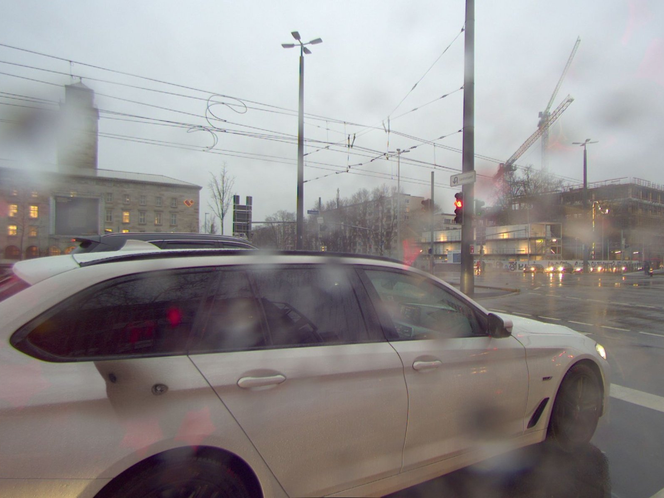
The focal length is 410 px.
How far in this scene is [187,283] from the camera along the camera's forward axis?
6.53 ft

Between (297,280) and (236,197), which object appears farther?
(236,197)

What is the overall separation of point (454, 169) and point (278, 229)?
536 inches

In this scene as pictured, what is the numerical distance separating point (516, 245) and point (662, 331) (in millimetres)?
73886

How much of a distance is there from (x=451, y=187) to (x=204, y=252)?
13971 mm

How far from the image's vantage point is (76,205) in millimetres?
47518

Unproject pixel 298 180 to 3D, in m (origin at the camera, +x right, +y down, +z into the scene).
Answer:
(-1.90, -3.70, 23.18)

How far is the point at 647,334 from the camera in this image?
731 cm

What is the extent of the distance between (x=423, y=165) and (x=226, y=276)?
13.8m

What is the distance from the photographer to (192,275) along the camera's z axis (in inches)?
82.7

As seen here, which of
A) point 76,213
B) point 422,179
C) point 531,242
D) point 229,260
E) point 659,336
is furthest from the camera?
point 531,242

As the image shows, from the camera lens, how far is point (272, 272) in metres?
2.21

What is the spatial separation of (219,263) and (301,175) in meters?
21.6

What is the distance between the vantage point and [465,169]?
570 inches

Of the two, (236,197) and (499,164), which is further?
(236,197)

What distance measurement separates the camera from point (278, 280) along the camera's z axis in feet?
7.48

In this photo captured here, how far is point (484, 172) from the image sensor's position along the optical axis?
14198 millimetres

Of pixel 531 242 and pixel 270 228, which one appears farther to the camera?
pixel 531 242

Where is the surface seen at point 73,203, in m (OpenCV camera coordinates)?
(-29.46, -4.99, 47.39)

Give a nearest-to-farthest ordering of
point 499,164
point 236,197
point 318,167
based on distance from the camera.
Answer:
point 499,164 → point 318,167 → point 236,197

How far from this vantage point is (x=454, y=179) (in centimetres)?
1488

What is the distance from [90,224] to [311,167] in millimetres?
36624

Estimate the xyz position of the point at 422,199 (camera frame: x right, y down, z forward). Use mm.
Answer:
(3396, -1780, 15247)
